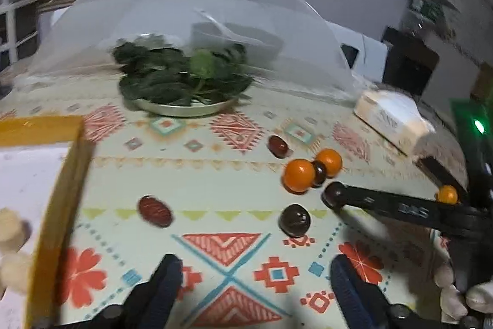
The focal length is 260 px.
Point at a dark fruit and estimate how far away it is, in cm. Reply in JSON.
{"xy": [295, 218], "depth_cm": 22.1}
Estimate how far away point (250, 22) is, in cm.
45.7
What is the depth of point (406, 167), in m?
0.381
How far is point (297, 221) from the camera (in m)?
0.220
